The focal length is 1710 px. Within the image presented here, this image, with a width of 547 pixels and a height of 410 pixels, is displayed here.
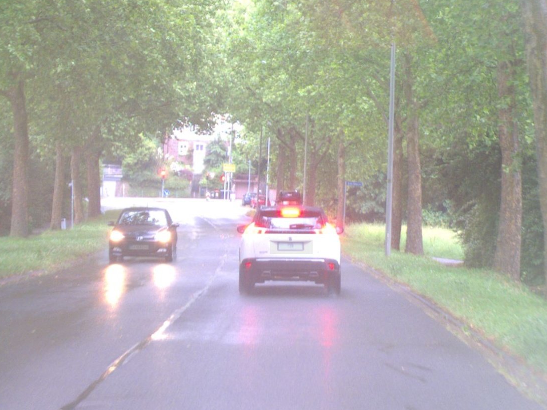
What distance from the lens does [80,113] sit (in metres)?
69.2

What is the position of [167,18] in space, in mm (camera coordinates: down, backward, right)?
(-5247, -48617, -2988)

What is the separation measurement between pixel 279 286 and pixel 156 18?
2132 cm

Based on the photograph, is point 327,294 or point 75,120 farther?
point 75,120

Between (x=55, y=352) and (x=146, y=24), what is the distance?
3402 cm

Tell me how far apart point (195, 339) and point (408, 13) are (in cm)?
2878

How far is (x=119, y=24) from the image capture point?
4632 cm

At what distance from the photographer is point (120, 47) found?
48.9 m

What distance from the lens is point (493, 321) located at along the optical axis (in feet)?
69.2

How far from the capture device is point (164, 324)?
21380 mm

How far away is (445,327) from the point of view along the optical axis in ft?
67.9

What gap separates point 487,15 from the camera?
37348mm

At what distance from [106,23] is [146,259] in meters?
6.68

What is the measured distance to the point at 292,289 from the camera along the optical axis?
28904mm

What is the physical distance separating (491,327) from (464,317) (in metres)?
2.35

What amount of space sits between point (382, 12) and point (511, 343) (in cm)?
2827

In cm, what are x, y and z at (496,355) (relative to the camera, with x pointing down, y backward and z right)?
(150, -1696, 222)

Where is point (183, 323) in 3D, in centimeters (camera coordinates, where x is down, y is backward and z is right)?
(140, -2047, -107)

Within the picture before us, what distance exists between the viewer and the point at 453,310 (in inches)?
955
